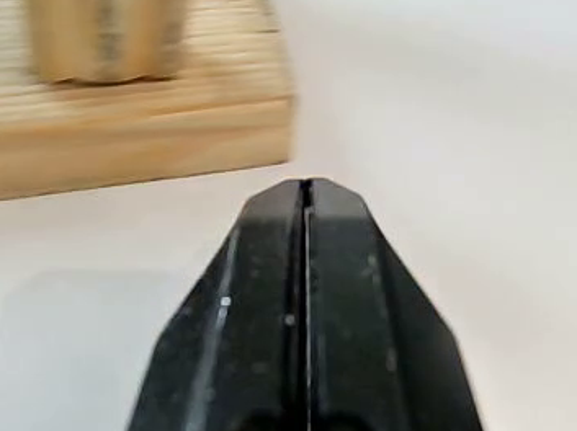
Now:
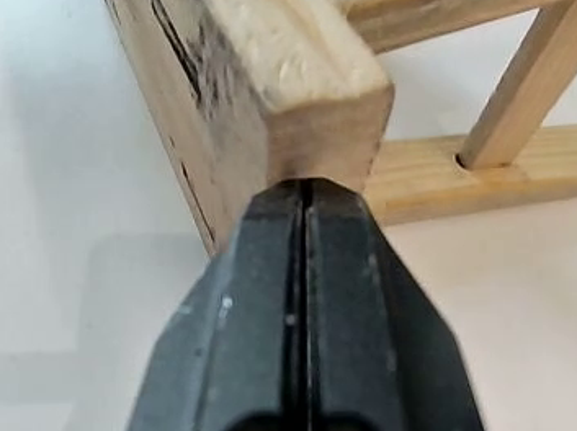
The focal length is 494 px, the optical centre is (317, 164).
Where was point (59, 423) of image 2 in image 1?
out of view
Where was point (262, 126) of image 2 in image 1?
moved
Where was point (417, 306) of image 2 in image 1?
on the gripper
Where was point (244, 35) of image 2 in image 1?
moved
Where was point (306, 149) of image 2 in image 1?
moved
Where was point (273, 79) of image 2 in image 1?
moved
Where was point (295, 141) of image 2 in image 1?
moved
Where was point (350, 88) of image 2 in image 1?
moved
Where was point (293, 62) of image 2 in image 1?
moved
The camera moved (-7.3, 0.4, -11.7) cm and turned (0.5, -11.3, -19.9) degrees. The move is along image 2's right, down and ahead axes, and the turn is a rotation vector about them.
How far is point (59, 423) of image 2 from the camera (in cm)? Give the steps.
In image 1: out of view, so can't triangulate
Estimated depth ≈ 15.4 cm
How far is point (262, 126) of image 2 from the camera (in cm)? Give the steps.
In image 1: it moved, so can't triangulate
Estimated depth ≈ 8.2 cm
